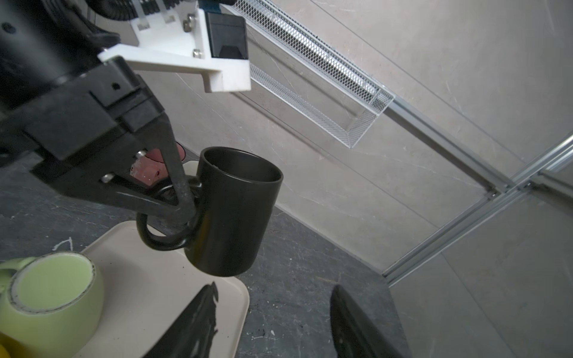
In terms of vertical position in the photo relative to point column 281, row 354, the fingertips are further up.
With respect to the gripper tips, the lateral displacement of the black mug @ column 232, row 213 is 1.2 inches to the left.
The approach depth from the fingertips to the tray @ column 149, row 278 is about 6.4 inches.
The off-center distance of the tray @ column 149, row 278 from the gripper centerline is 7.8 inches to the left.
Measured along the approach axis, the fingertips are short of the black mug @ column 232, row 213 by 2.9 inches.
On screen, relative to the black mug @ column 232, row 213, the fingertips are lower.
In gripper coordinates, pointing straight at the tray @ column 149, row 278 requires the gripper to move down.
